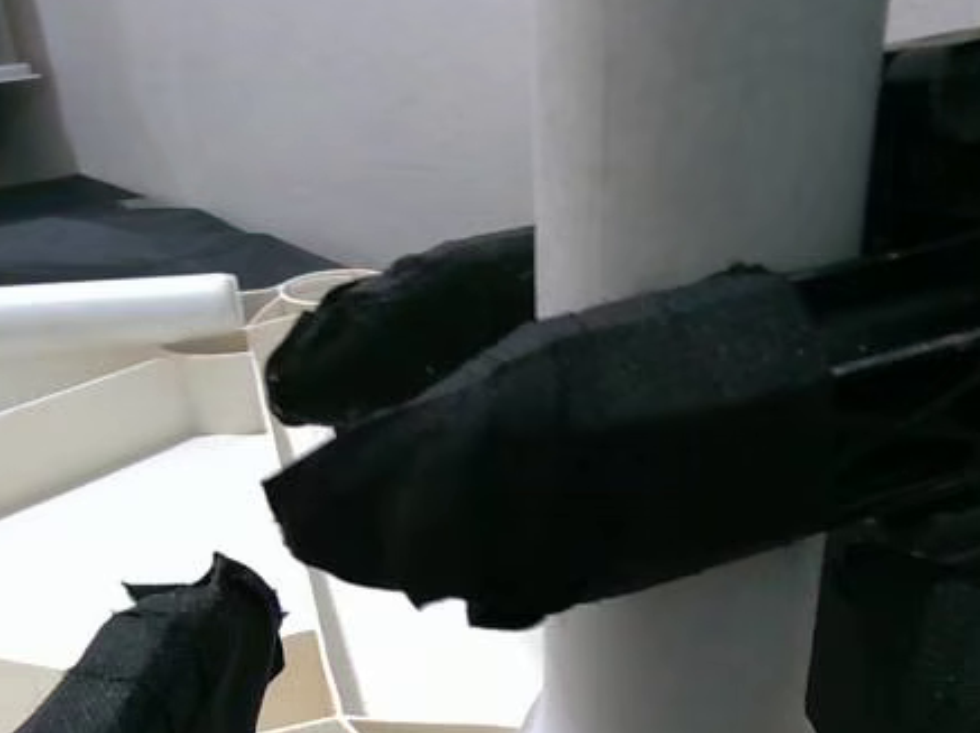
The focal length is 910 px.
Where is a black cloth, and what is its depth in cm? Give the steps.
Location: (635, 442)
Edge pixels: (295, 550), (826, 378)
Apparent size = √((826 − 295)² + (550 − 378)²) = 558 px
Physical size ≈ 4.1 cm
Depth = focal length × physical size / apparent size = 910 × 4.1 / 558 = 6.7 cm
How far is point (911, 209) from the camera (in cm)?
7.8
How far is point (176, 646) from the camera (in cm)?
7.8
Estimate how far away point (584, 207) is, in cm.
7.7
